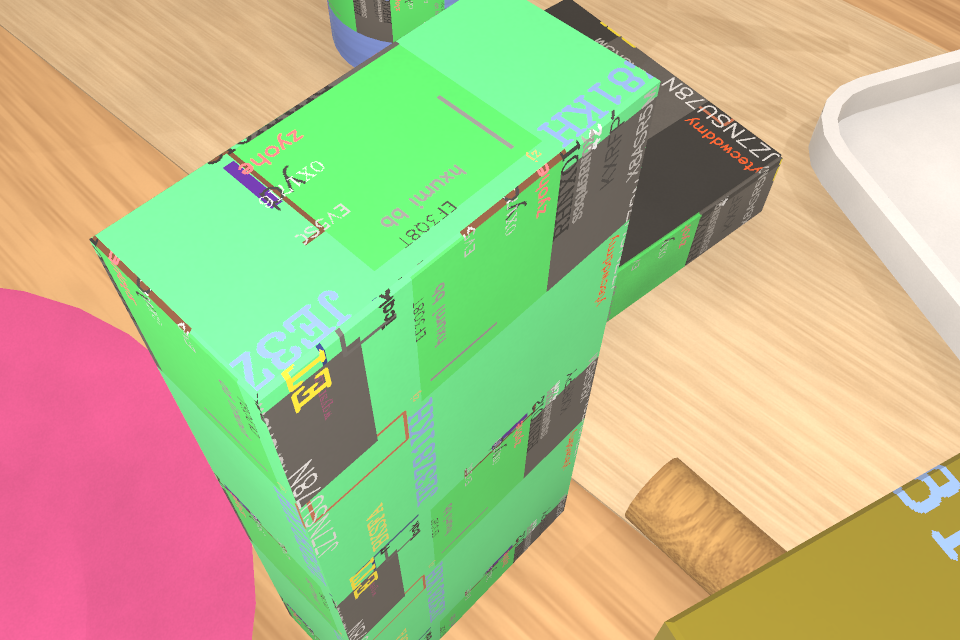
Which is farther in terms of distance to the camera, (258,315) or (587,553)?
(587,553)

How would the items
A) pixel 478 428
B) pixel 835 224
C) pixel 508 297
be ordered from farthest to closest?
pixel 835 224 > pixel 478 428 > pixel 508 297

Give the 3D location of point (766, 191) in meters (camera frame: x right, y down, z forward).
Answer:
(0.112, -0.050, 0.361)

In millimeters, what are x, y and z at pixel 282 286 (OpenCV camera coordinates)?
(-27, -5, 126)

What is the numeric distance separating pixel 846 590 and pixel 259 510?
0.108m

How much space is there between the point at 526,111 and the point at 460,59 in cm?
1.6

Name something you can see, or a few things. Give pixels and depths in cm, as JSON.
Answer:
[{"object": "box", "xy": [399, 310], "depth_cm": 13.1}]

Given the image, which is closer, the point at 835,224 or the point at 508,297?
the point at 508,297

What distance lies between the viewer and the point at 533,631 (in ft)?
0.919

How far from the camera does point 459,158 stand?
140 millimetres

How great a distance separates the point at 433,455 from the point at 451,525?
4.3cm

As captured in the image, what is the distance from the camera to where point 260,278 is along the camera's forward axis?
0.127 meters

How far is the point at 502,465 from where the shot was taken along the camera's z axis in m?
0.216

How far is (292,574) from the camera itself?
0.684ft

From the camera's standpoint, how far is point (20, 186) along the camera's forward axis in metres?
0.377

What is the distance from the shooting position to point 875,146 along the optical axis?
1.279ft

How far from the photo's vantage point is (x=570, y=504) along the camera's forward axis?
303 mm

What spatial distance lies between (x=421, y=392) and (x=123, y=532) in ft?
0.573
